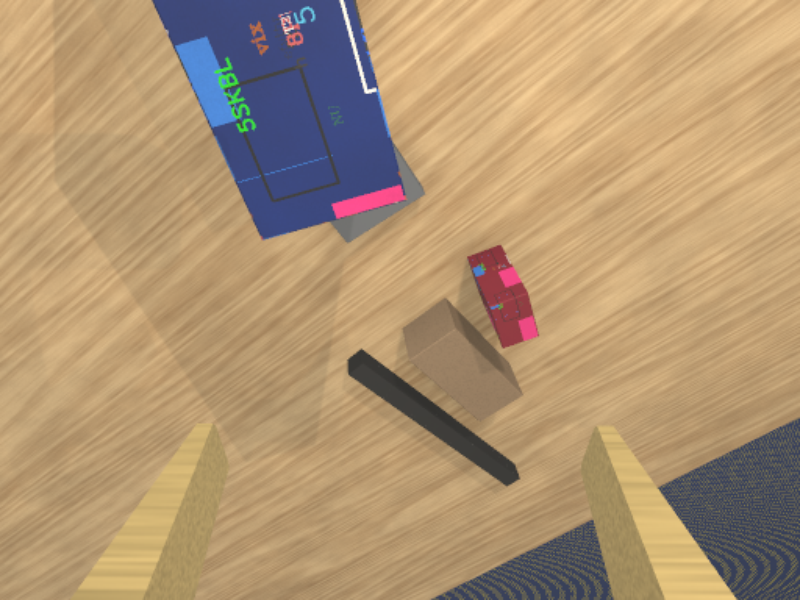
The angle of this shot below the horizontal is 54°.
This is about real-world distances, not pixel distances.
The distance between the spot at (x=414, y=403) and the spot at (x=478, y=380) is 7.1 cm.
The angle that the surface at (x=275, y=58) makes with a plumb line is 90°.
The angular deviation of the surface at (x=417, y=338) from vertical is 0°.
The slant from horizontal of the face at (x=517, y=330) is 0°.
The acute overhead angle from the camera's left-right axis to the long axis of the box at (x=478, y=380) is 51°.
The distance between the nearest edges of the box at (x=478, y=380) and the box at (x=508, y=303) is 2.2 cm.
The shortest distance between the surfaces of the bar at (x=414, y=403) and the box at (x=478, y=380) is 3.5 cm.
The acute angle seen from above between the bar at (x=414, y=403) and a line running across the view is 49°.
